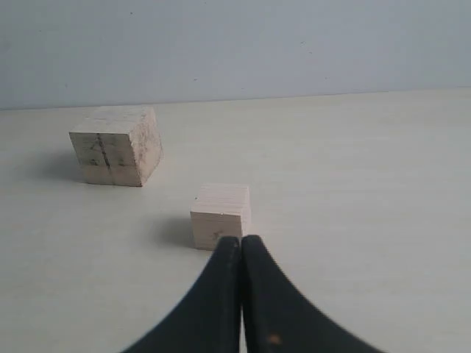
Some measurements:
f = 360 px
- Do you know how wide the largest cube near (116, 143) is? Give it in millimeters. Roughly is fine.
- Close to 107 millimeters.
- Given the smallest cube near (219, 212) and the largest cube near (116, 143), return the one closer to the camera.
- The smallest cube is closer.
